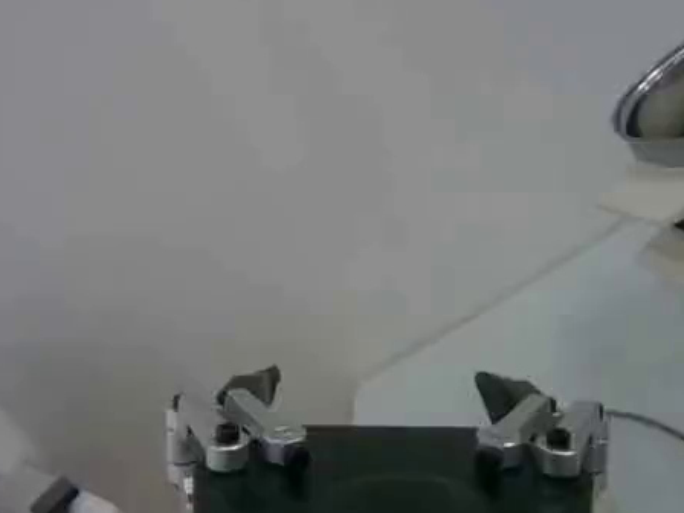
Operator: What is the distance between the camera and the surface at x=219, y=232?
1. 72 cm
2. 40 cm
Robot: 1.
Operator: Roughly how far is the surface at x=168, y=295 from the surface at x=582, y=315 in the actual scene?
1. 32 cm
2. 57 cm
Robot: 2.
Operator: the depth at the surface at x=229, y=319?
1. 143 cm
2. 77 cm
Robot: 2.
